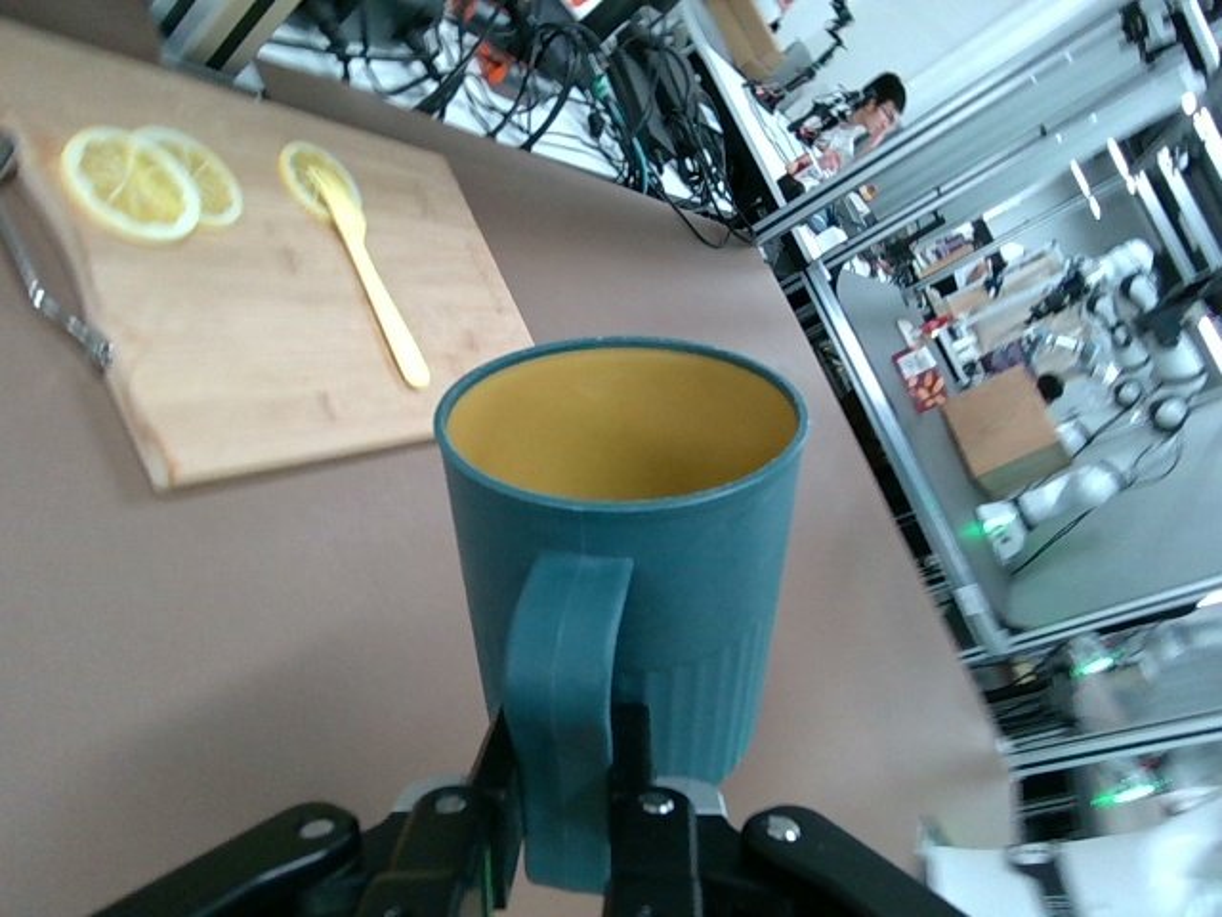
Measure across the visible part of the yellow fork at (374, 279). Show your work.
Actual size ≈ 15.8 cm
Edge pixels: (325, 172), (425, 387)
Size in the image = sqrt((425 - 325)^2 + (387 - 172)^2) = 237 px
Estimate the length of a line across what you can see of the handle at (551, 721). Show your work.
Actual size ≈ 1.7 cm
Edge pixels: (507, 718), (610, 725)
Size in the image = sqrt((610 - 507)^2 + (725 - 718)^2) = 103 px
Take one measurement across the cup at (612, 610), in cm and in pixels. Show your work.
Actual size ≈ 6.6 cm
Edge pixels: (473, 637), (779, 579)
Size in the image = sqrt((779 - 473)^2 + (637 - 579)^2) = 311 px
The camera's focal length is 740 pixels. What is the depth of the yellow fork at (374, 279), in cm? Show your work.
Depth = focal length * actual size / size in the image = 740 * 15.8 / 237 = 49.3 cm
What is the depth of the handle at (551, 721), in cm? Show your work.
Depth = focal length * actual size / size in the image = 740 * 1.7 / 103 = 12.2 cm
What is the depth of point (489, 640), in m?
0.16
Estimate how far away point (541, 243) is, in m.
0.73
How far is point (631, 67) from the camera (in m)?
1.09
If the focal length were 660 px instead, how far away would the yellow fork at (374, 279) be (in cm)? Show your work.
Depth = focal length * actual size / size in the image = 660 * 15.8 / 237 = 44.0 cm
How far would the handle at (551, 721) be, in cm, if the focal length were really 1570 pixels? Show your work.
Depth = focal length * actual size / size in the image = 1570 * 1.7 / 103 = 25.9 cm
